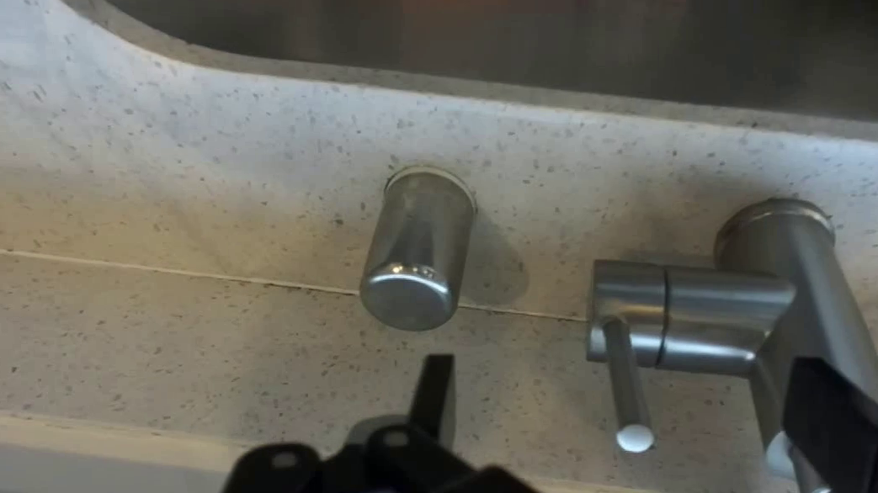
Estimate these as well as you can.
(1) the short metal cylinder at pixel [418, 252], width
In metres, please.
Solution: 0.041
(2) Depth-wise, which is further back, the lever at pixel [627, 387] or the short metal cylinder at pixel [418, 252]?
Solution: short metal cylinder
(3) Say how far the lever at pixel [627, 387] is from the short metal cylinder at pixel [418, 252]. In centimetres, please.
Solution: 10.8
